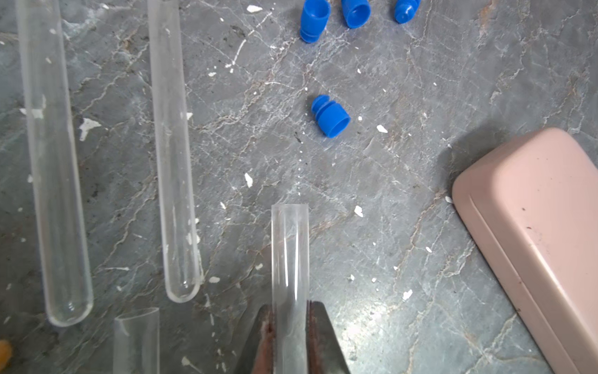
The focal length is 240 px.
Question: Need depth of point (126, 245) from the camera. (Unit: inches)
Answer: 4.1 in

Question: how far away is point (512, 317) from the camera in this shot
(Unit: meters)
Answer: 0.136 m

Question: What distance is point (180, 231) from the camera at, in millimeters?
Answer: 110 mm

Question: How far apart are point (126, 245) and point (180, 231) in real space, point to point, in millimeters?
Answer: 23 mm

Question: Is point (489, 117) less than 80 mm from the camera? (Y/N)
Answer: N

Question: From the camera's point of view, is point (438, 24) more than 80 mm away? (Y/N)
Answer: Y

